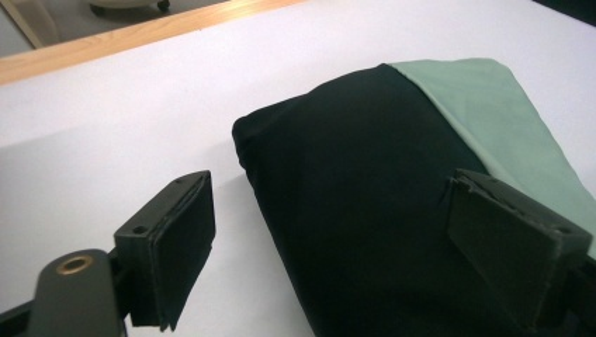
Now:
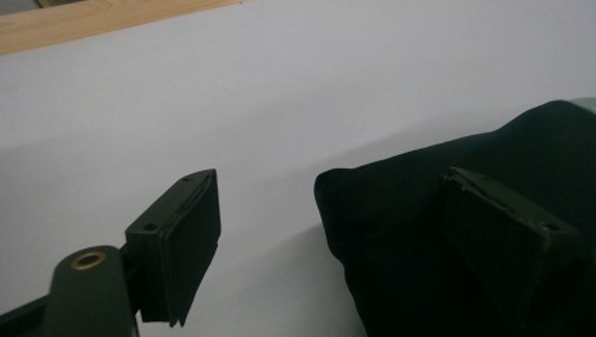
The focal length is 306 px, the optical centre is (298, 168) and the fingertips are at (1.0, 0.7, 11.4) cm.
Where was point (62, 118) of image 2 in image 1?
[67, 118]
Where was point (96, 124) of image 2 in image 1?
[92, 120]
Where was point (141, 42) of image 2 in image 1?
[124, 62]
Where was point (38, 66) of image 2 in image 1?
[47, 85]
